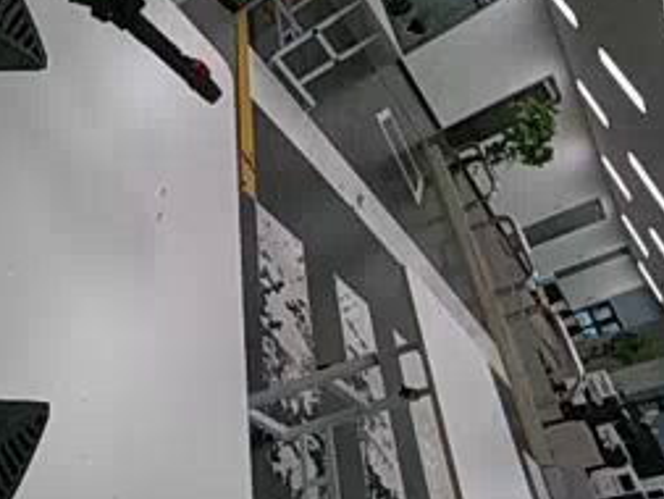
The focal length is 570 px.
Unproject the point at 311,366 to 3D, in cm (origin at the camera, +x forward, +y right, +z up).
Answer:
(242.7, -9.6, -49.1)

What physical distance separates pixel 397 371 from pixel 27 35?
11.065 ft

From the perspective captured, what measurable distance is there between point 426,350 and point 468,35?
7.18 m

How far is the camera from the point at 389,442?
2.88 m

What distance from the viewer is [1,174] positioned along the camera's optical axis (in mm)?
405

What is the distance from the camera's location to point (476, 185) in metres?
8.36

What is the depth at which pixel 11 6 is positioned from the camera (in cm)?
14.6

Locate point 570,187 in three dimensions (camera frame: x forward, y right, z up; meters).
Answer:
(8.692, 3.402, 0.900)

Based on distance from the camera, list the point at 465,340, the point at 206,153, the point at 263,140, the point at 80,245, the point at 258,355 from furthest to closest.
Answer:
1. the point at 263,140
2. the point at 258,355
3. the point at 465,340
4. the point at 206,153
5. the point at 80,245

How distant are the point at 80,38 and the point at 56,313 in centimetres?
32.9

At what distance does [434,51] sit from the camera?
301.58 inches

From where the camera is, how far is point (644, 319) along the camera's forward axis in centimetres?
897.7

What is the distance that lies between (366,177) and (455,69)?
3.92m

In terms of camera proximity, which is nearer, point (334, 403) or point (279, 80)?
point (334, 403)

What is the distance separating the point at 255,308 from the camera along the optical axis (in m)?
2.20

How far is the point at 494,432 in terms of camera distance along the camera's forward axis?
60.09 inches

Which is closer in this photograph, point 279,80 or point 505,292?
point 279,80

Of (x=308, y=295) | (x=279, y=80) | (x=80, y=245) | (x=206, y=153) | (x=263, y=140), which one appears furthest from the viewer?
(x=279, y=80)

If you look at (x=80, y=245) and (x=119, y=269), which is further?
(x=119, y=269)

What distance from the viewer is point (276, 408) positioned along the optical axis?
206.8 centimetres

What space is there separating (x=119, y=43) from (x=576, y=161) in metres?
8.83

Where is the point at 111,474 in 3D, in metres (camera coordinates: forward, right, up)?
(0.391, -0.156, -0.159)

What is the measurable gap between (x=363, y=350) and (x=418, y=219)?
9.824 feet
